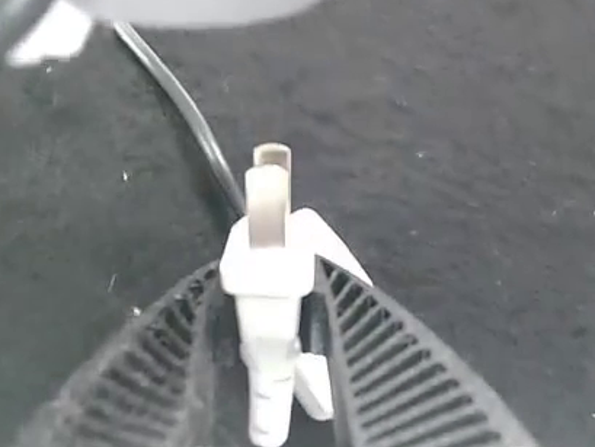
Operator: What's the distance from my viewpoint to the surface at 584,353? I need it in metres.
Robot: 0.204 m
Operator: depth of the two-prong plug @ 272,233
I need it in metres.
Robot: 0.118 m
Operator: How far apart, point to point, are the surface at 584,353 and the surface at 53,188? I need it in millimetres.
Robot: 164 mm
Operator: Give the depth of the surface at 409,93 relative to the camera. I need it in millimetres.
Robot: 219 mm
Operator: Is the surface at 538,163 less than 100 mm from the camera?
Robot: no
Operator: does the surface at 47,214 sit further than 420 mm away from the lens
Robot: no
